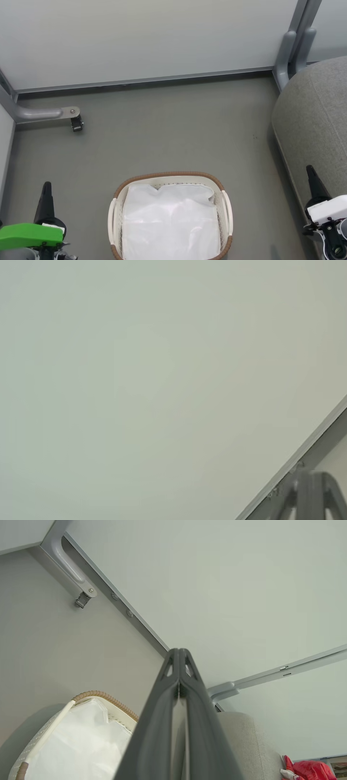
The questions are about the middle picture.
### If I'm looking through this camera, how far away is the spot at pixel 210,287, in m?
Around 0.654 m.

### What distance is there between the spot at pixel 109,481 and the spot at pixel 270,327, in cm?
I get 44.4 cm.

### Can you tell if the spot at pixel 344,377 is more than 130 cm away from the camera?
Nope

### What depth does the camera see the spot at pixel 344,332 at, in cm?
Roughly 66.5 cm.

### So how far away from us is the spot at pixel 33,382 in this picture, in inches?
29.5 in.

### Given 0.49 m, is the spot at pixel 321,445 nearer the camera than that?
Nope

